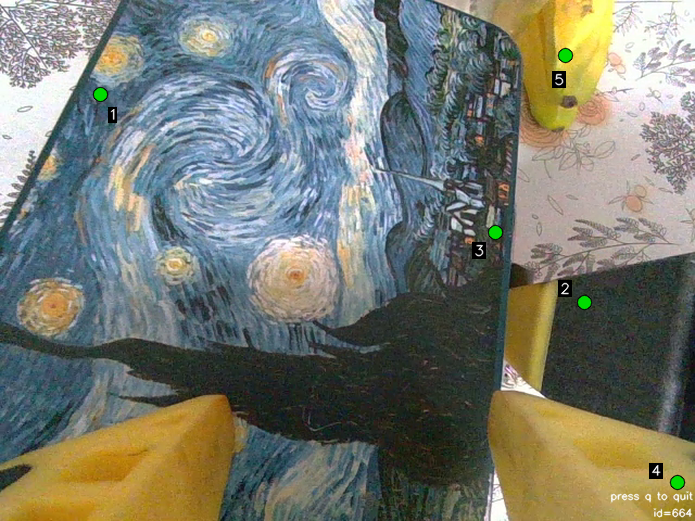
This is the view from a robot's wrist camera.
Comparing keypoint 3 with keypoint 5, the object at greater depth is keypoint 5.
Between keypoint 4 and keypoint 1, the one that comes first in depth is keypoint 4.
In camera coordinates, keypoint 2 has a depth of 12.2 cm.
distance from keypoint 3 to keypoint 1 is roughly 11.6 cm
